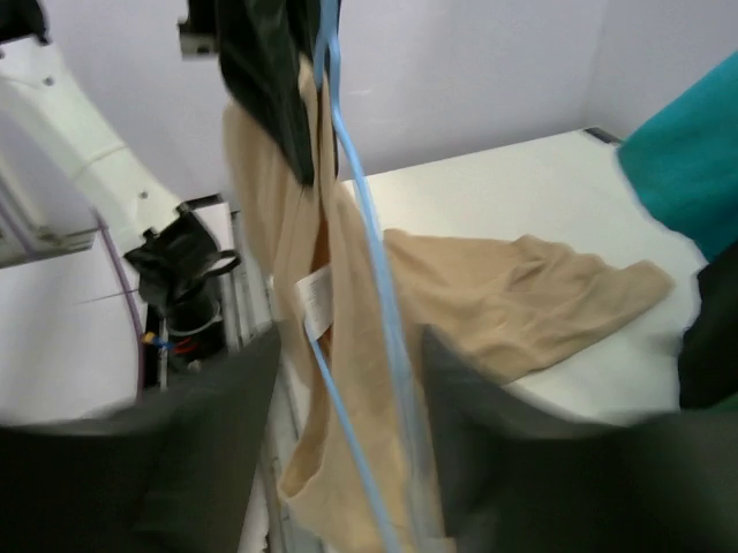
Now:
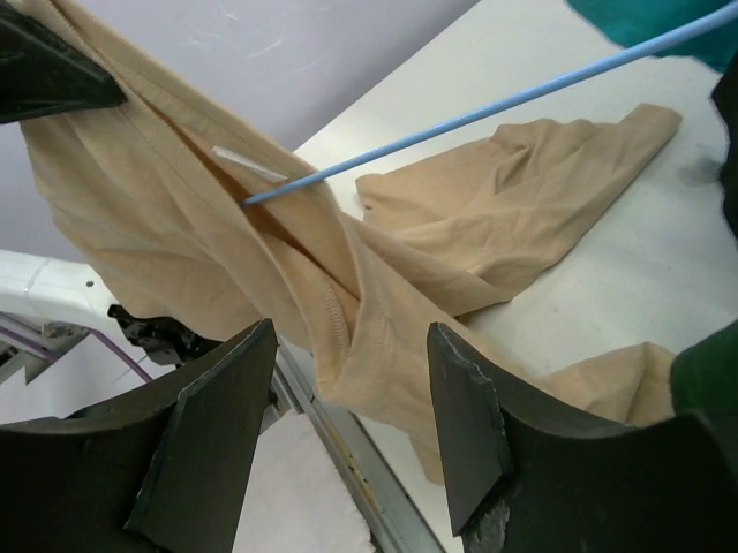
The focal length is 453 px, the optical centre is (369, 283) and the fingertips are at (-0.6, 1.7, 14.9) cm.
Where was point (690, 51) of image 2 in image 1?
[693, 235]
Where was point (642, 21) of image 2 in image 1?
[668, 197]
